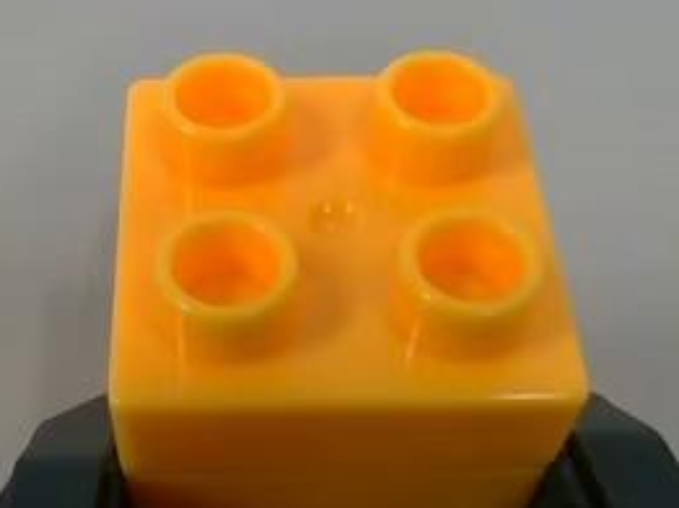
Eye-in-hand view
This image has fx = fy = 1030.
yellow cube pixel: (343, 343)
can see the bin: no
